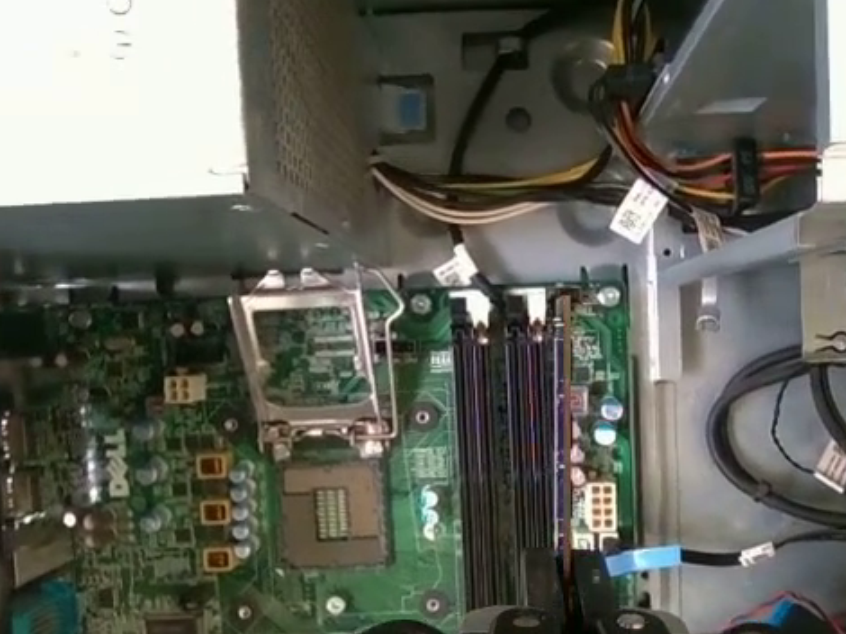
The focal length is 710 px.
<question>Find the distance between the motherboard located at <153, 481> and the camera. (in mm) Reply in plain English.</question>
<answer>The motherboard located at <153, 481> has a depth from the camera of 270 mm.</answer>
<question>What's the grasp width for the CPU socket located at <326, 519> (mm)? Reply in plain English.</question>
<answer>The estimated width of the CPU socket located at <326, 519> is 39 mm.</answer>
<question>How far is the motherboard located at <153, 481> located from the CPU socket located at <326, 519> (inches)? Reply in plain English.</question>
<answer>The 3D distance between the motherboard located at <153, 481> and the CPU socket located at <326, 519> comes to 2.6 in.</answer>
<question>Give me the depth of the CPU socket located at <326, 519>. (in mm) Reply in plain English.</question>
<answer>The CPU socket located at <326, 519> appears at a camera distance of 278 mm.</answer>
